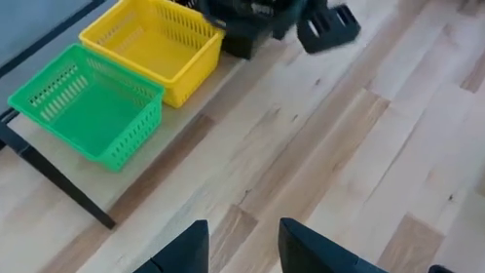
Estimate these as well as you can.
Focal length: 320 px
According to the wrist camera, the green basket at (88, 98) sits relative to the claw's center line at 1.1 centimeters up.
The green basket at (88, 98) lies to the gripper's left.
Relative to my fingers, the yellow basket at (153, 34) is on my left.
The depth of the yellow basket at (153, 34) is 46.0 centimeters.
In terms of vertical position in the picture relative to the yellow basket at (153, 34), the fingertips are further down.
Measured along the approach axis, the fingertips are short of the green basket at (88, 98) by 34.7 centimeters.
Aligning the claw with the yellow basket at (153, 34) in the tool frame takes 10.0 centimeters left and 9.6 centimeters up.
